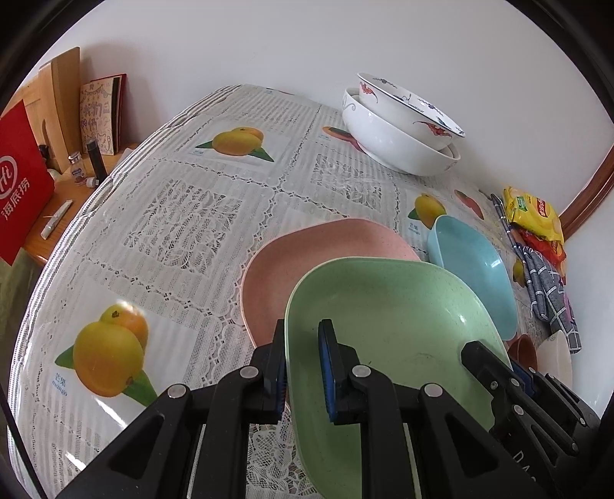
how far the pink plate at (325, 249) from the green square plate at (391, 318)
Around 6.7 centimetres
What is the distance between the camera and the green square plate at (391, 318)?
Around 14.5 centimetres
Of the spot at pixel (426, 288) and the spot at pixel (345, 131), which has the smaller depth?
The spot at pixel (426, 288)
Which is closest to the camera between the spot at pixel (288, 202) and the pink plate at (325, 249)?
The pink plate at (325, 249)
